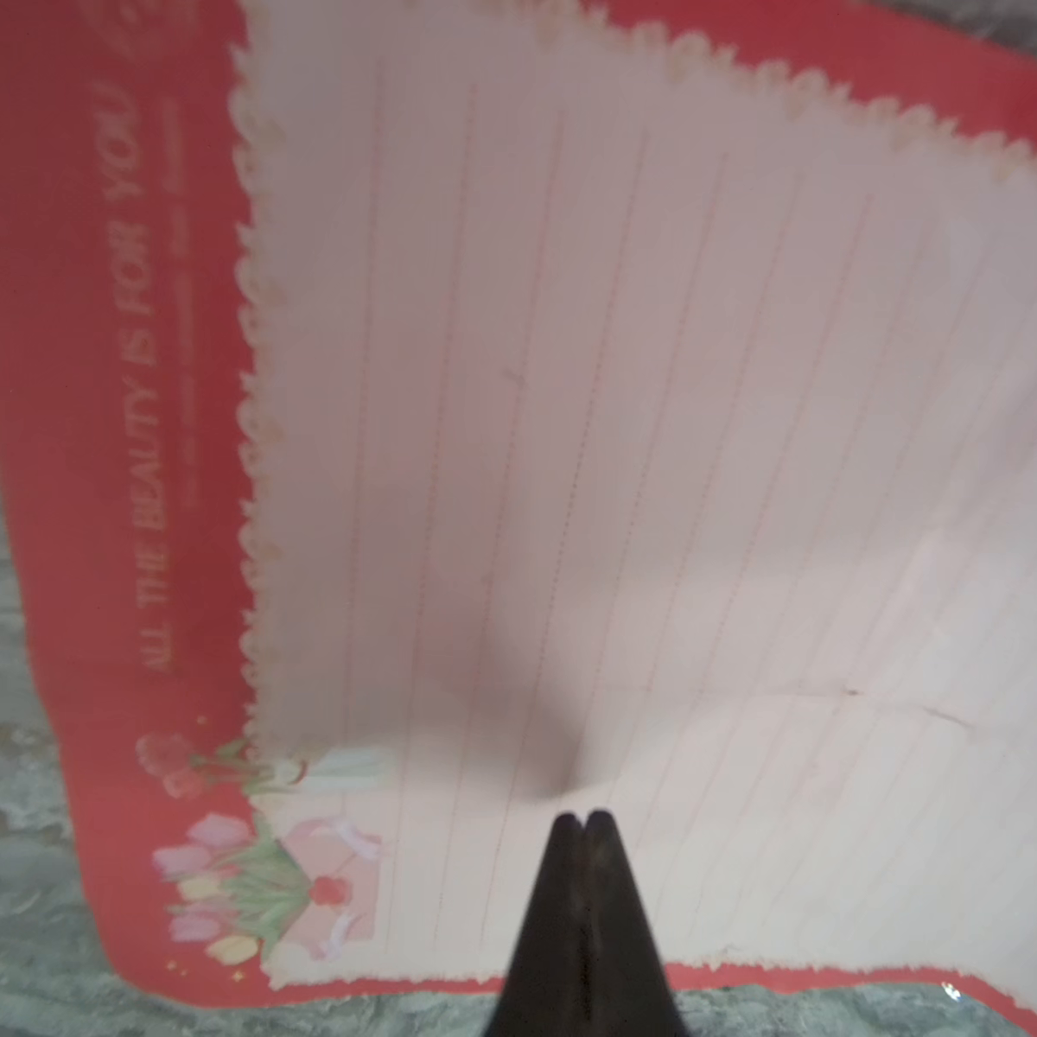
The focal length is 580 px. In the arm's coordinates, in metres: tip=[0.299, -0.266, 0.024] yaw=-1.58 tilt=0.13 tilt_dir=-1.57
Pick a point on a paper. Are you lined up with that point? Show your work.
Paper: pixel (691, 441)
Going straight down, the gripper lands at: (577, 778)
Gap right in the picture ~ 0.016 m
Gap up in the picture ~ 0.060 m
Picture right, in the arm's axes = (cos(yaw), sin(yaw)) = (cos(-1.58), sin(-1.58)) = (-0.009, -1.000)
Picture up, in the arm's axes = (-sin(yaw), cos(yaw)) = (1.000, -0.009)
Move = gap right * picture right + gap up * picture up = 0.016 * (-0.009, -1.000) + 0.060 * (1.000, -0.009) = (0.060, -0.017) m
New position = tip + move = (0.299, -0.266) + (0.060, -0.017) = (0.359, -0.283) m
Distance to move = sqrt(0.060**2 + (-0.017)**2) = 0.062 m
Lined up (within 0.02 m)? 0.062 >= 0.02, so no
